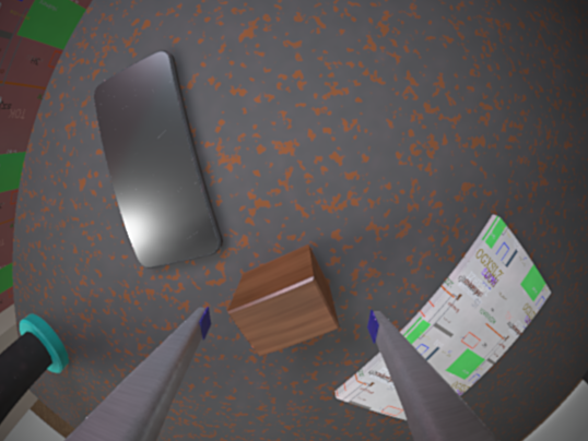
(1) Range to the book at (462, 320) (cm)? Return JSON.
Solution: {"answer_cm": 19.6}
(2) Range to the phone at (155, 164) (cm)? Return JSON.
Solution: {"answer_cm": 16.5}
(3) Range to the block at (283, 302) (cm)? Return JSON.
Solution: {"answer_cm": 13.9}
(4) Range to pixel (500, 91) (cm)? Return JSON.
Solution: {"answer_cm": 15.6}
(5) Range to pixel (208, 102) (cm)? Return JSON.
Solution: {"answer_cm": 16.3}
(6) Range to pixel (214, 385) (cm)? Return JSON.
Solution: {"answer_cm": 22.6}
